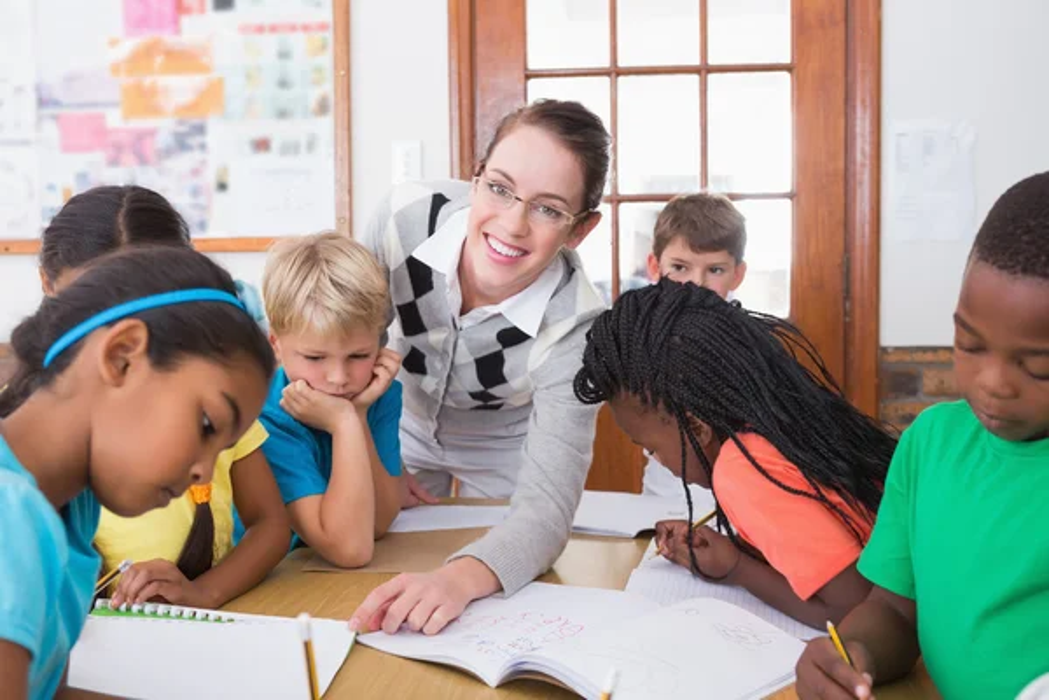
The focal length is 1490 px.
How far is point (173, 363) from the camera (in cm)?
154.0
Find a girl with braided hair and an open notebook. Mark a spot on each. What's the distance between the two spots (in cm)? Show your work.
Girl with braided hair: pixel (743, 443), depth ≈ 194.6 cm
Open notebook: pixel (693, 587), depth ≈ 204.6 cm
Gap across the image ≈ 21.0 cm
Depth gap = 204.6 - 194.6 = 10.0 cm
Distance = √(gap across the image² + depth gap²) = √(21.0² + 10.0²) = 23.3 cm
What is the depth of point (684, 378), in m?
2.022
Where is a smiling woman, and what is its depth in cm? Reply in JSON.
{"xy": [493, 352], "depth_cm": 248.0}
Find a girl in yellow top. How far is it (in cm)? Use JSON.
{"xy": [240, 471], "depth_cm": 211.5}
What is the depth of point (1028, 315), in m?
1.549
